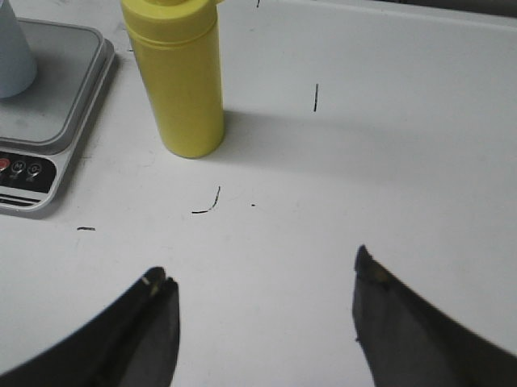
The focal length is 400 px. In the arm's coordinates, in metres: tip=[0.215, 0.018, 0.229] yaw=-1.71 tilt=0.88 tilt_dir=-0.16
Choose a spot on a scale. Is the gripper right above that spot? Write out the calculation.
Scale: at (44, 120)
Going straight down, the gripper lands at: (260, 367)
Error right in the image ≈ -0.191 m
Error up in the image ≈ 0.199 m
Image right, in the arm's axes = (cos(yaw), sin(yaw)) = (cos(-1.71), sin(-1.71)) = (-0.139, -0.990)
Image up, in the arm's axes = (-sin(yaw), cos(yaw)) = (0.990, -0.139)
Move = error right × image right + error up × image up = -0.191 × (-0.139, -0.990) + 0.199 × (0.990, -0.139) = (0.224, 0.161) m
New position = tip + move = (0.215, 0.018) + (0.224, 0.161) = (0.439, 0.179) m
Distance to move = √(0.224² + 0.161²) = 0.276 m
Lined up (within 0.02 m)? 0.276 ≥ 0.02, so no
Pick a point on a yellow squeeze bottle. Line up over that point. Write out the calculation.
Yellow squeeze bottle: at (173, 32)
Going straight down, the gripper lands at: (260, 367)
Error right in the image ≈ -0.053 m
Error up in the image ≈ 0.179 m
Image right, in the arm's axes = (cos(yaw), sin(yaw)) = (cos(-1.71), sin(-1.71)) = (-0.139, -0.990)
Image up, in the arm's axes = (-sin(yaw), cos(yaw)) = (0.990, -0.139)
Move = error right × image right + error up × image up = -0.053 × (-0.139, -0.990) + 0.179 × (0.990, -0.139) = (0.185, 0.028) m
New position = tip + move = (0.215, 0.018) + (0.185, 0.028) = (0.400, 0.046) m
Distance to move = √(0.185² + 0.028²) = 0.187 m
Lined up to begin with (within 0.02 m)? 0.187 ≥ 0.02, so no
